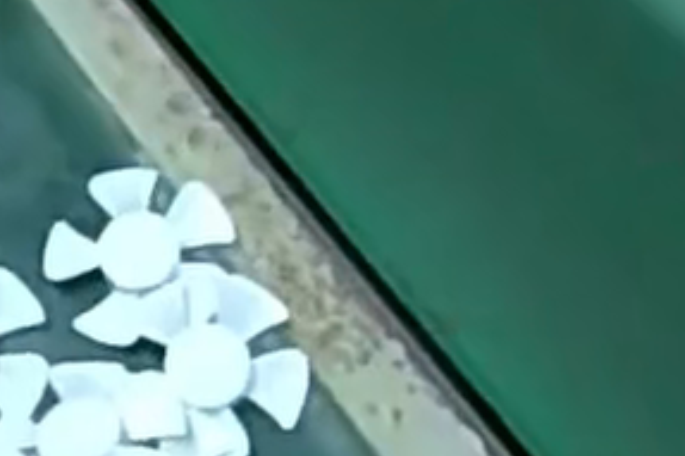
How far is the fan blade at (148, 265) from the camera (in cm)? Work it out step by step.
Edge pixels: (213, 193), (78, 330)
Physical size ≈ 7.6 cm
Size in pixels = √((213 - 78)² + (330 - 193)²) = 192 px
Focal length ≈ 1690 px
Depth = focal length · physical size / size in pixels = 1690 · 7.6 / 192 = 66.9 cm
